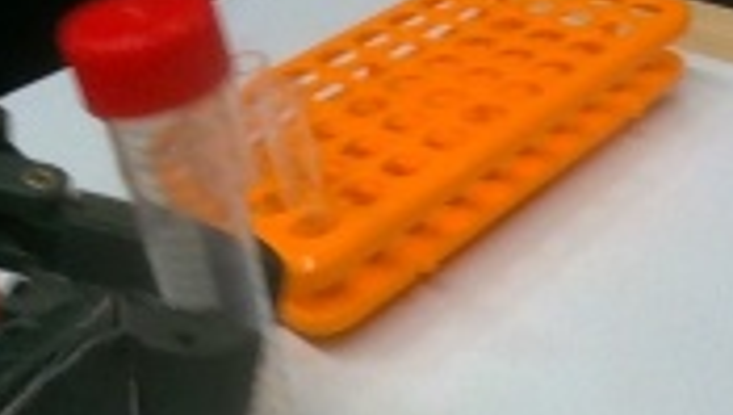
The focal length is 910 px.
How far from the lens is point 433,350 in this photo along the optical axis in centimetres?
32.8

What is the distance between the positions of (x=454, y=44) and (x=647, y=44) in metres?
0.09

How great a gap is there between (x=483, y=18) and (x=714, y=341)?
197 mm

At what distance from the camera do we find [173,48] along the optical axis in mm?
122

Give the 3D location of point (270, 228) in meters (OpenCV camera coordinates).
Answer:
(-0.032, 0.008, 0.321)

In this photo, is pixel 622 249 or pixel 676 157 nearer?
pixel 622 249

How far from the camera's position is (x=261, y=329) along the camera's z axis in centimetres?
15.3

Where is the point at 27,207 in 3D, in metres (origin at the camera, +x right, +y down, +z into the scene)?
(-0.059, 0.000, 0.167)

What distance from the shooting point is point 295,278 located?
0.31 m

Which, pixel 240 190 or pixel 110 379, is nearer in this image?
pixel 110 379

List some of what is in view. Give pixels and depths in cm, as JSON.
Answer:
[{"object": "tube", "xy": [169, 182], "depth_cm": 13.3}, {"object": "orange rack", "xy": [475, 98], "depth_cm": 37.3}]

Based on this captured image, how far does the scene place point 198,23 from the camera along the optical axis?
0.12 metres

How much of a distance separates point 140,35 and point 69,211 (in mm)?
57

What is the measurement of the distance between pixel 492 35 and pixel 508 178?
8.2 centimetres

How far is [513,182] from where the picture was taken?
36.8cm

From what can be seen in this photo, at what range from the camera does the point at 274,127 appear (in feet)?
0.98

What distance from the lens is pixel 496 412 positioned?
0.30 m

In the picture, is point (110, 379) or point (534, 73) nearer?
point (110, 379)
